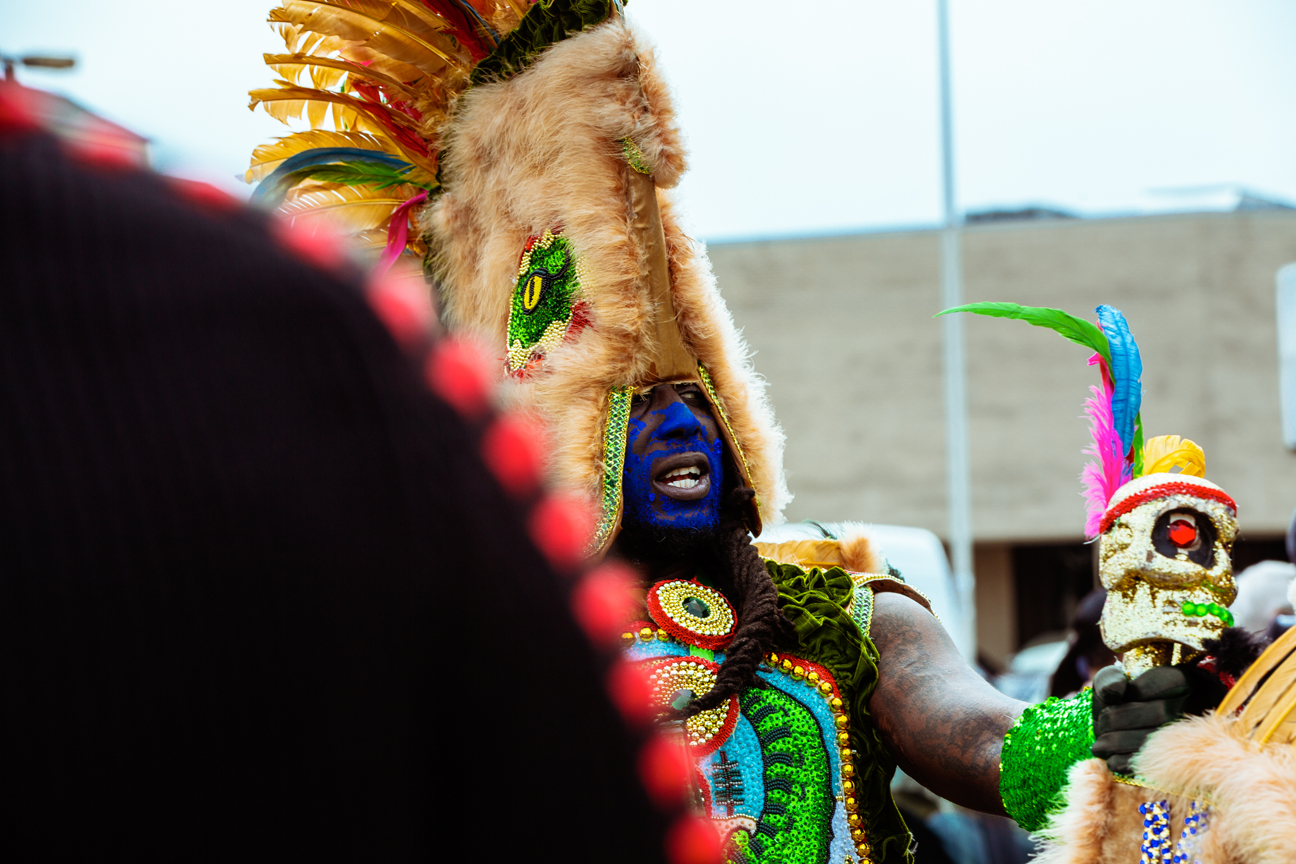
the pink feather @ x=1102, y=451 end-to-end length ... 0.2 metres
physical length of the glitter skull prop @ x=1145, y=506 ... 0.3 metres
3D distance between the green feather @ x=1046, y=320 and the string of red bead @ x=1163, y=494 ... 0.3 metres
